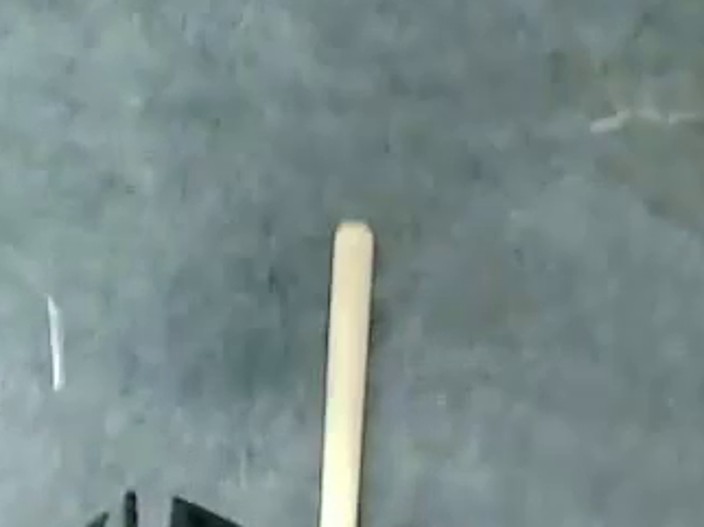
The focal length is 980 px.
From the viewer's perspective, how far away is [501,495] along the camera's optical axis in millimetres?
166

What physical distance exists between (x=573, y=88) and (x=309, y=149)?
40 mm

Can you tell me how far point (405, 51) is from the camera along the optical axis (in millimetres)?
150

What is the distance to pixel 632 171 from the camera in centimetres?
15.9

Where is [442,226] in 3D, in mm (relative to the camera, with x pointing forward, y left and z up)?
(155, -14, 6)

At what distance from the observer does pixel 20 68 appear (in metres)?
0.141

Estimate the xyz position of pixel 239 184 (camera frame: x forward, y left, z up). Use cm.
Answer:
(14.9, 1.7, 1.2)

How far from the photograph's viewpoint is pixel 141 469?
15.5 cm

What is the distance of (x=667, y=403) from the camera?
167 mm

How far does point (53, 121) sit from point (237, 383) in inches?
1.92

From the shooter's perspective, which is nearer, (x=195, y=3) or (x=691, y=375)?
(x=195, y=3)

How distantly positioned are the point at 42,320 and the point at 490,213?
0.071 metres

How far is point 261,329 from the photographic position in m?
0.154

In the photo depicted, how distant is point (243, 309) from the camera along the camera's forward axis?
0.502ft

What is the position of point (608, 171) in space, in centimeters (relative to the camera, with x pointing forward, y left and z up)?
(15.8, -3.8, 1.3)

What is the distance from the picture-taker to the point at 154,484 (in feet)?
0.513

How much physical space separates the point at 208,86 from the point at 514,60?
0.045 meters

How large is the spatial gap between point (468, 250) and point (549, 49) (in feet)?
0.101

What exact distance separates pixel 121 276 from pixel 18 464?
3.6 cm
